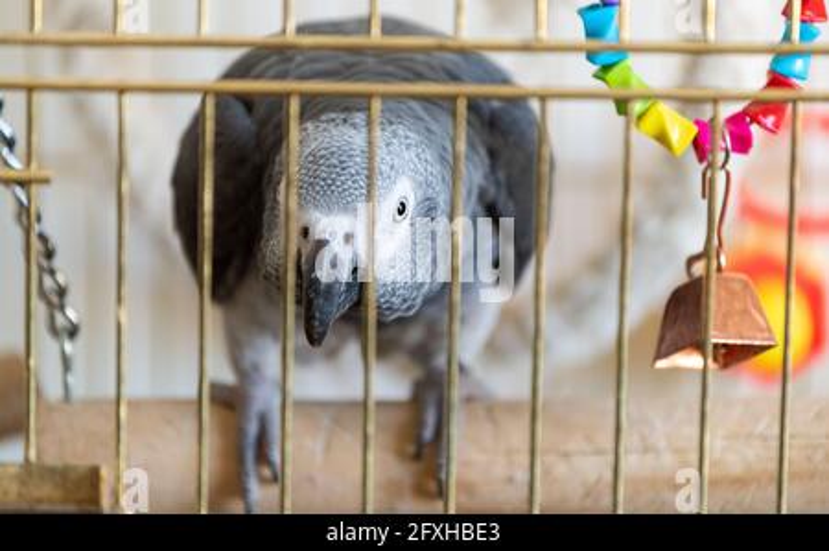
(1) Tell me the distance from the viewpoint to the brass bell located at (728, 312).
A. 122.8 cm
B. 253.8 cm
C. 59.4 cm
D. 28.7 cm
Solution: C
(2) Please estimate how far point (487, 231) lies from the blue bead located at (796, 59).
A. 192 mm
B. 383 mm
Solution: A
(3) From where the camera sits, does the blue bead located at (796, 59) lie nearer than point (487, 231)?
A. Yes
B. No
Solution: A
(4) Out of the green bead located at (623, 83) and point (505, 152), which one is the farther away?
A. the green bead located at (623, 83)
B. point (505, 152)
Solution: B
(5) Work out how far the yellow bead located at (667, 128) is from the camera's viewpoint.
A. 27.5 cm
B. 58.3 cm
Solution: B
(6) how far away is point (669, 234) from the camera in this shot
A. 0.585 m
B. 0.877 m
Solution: B
